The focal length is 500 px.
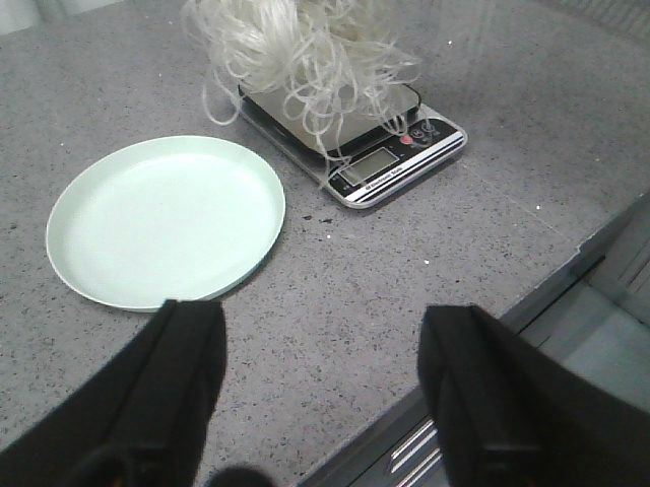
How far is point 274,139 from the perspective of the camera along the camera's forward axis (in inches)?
18.05

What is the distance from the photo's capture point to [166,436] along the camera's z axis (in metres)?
0.072

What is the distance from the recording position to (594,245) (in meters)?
0.417

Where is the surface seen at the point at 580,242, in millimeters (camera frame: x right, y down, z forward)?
(205, 18, 404)

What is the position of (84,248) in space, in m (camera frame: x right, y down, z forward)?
(-0.188, 0.021, 0.390)

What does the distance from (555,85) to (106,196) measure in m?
0.475

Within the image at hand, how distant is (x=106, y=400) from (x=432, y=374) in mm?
61

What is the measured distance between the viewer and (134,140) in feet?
1.601

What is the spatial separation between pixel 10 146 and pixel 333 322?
0.363 metres

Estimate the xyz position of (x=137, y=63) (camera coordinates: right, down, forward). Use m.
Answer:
(-0.219, -0.183, 0.582)

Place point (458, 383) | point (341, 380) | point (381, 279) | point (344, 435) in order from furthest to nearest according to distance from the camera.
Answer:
point (381, 279) → point (341, 380) → point (344, 435) → point (458, 383)

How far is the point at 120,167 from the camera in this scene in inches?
17.43

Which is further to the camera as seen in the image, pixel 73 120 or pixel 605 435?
pixel 73 120

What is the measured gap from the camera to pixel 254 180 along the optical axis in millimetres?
437

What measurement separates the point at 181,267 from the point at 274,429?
141 millimetres

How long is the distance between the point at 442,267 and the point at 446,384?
0.302 m

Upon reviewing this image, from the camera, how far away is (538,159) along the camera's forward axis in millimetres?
471

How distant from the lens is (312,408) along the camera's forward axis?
314 mm

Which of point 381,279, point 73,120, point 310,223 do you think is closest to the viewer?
point 381,279

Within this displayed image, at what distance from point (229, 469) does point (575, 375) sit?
0.260 metres

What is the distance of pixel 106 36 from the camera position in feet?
2.053

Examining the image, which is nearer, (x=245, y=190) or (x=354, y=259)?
(x=354, y=259)

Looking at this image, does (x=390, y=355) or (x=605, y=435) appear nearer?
(x=605, y=435)
